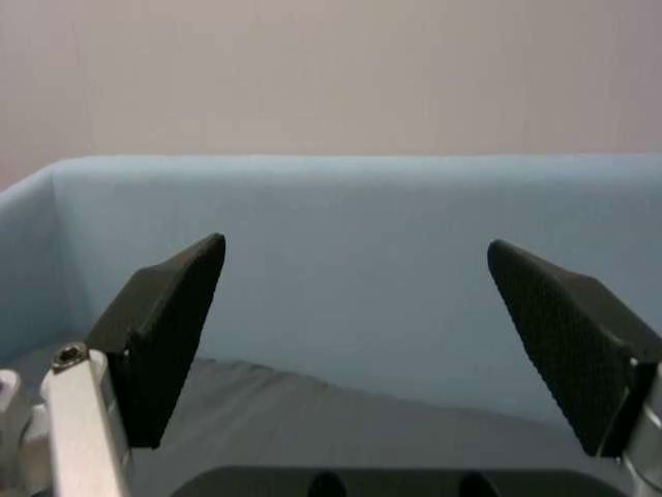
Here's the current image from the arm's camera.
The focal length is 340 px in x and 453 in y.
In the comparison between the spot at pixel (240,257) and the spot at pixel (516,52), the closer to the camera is the spot at pixel (516,52).
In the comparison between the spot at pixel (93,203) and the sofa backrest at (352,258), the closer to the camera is the sofa backrest at (352,258).
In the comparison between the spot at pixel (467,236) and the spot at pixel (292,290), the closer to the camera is the spot at pixel (467,236).
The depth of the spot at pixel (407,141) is 28.4 inches.
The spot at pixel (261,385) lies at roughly 27.5 inches from the camera.
